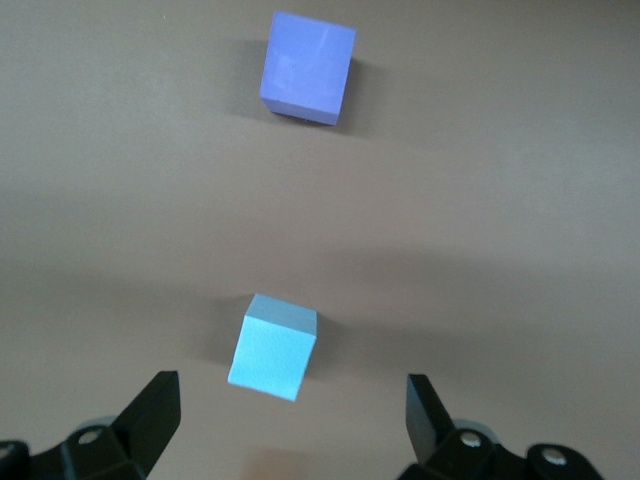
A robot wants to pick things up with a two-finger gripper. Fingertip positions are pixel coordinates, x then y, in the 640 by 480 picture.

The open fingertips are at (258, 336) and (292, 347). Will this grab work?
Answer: No

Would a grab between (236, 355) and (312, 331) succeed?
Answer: No

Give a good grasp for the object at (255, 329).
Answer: [[230, 330], [318, 356]]

